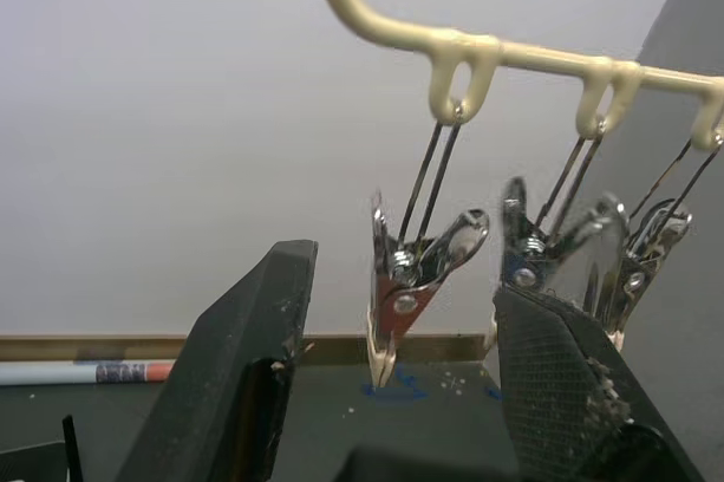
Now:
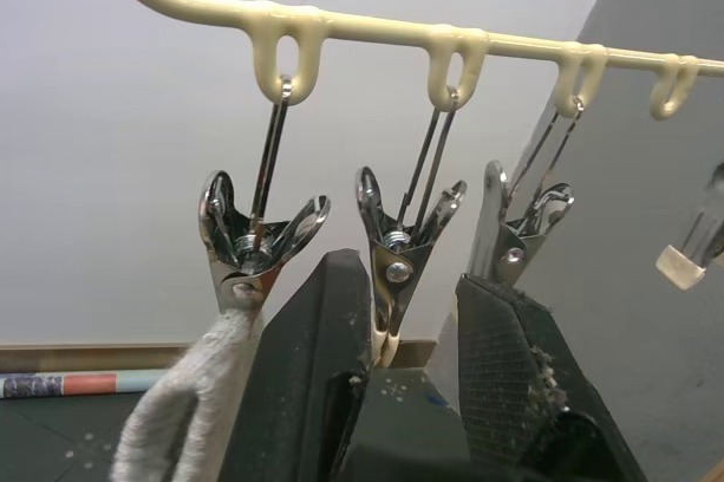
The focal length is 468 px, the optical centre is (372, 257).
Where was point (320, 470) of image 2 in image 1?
on the gripper
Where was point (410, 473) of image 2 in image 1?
on the gripper
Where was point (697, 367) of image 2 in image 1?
out of view
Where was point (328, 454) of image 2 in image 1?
on the gripper
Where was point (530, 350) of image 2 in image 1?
on the gripper
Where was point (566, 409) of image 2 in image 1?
on the gripper
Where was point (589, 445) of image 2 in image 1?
on the gripper
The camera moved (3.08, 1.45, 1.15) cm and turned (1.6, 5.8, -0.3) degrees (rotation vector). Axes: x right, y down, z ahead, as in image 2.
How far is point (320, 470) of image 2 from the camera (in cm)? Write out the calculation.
Match in image 1: it moves with the camera, so can't triangulate
Depth ≈ 5.8 cm
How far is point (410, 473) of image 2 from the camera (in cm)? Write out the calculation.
Match in image 1: it moves with the camera, so can't triangulate
Depth ≈ 5.0 cm
